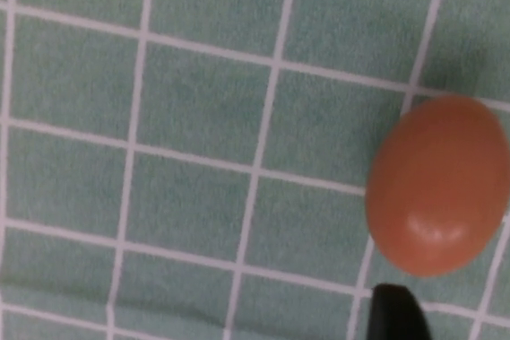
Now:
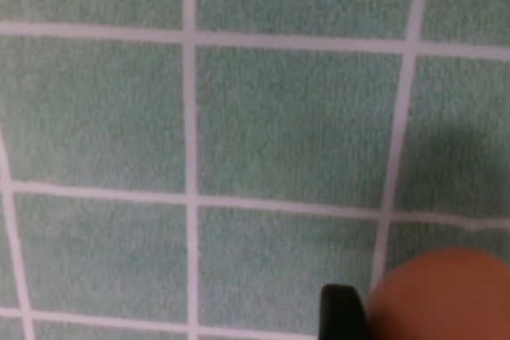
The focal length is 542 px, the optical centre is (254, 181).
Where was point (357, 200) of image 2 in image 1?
[393, 75]
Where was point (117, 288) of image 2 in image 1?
[206, 130]
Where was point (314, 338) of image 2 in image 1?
[345, 186]
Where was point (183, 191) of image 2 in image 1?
[271, 55]
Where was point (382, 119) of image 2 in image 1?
[419, 15]
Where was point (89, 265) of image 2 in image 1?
[189, 108]
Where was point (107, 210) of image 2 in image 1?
[213, 64]
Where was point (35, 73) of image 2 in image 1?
out of view
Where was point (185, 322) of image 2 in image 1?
[251, 164]
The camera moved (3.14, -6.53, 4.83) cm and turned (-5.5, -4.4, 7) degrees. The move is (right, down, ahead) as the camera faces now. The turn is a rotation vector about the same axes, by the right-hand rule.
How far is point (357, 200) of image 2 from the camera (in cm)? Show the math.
Match in image 1: (393, 75)
Lens distortion: small
Corrected for the turn = (393, 75) rotated by (5.5, 4.4, -7) degrees = (424, -3)
Parallax in y = -3 - 200 = -203 px
Pixels from centre = -3 - 181 = -184 px
Depth = (focal length · move down - pixels from centre · move ahead) / parallax = (542 · (-6.53) - (-184) · 4.83) / (-203) = (-3539.26 - (-888.72)) / (-203) = -2650.54 / (-203) = 13.1 cm
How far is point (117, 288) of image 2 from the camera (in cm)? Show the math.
Match in image 1: (206, 130)
Lens distortion: small
Corrected for the turn = (206, 130) rotated by (5.5, 4.4, -7) degrees = (238, 81)
Parallax in y = 81 - 288 = -207 px
Pixels from centre = 81 - 181 = -100 px
Depth = (focal length · move down - pixels from centre · move ahead) / parallax = (542 · (-6.53) - (-100) · 4.83) / (-207) = (-3539.26 - (-483)) / (-207) = -3056.26 / (-207) = 14.8 cm
